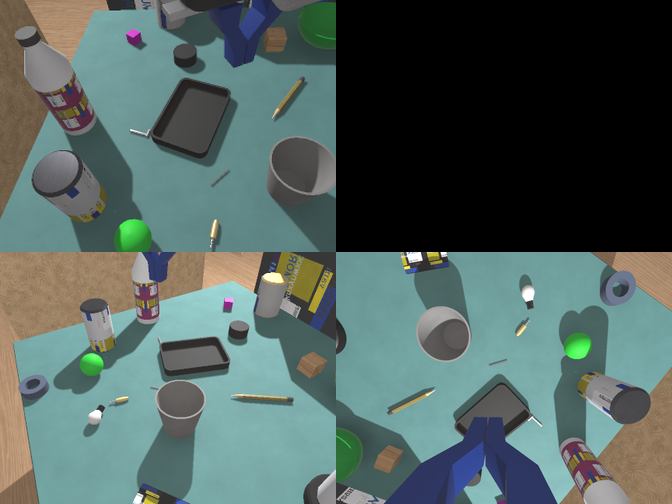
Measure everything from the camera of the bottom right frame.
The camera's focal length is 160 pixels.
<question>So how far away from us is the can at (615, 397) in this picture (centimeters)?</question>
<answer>Approx. 25.2 cm</answer>
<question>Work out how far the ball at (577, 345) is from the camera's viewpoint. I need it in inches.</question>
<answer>Approx. 11.7 in</answer>
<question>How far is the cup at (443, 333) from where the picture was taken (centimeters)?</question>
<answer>Approx. 33.1 cm</answer>
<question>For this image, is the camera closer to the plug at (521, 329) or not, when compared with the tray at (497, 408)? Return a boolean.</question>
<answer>True</answer>
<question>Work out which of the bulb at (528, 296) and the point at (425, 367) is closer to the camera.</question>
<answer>The bulb at (528, 296)</answer>
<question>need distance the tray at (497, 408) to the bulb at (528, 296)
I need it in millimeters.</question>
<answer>Approx. 251 mm</answer>
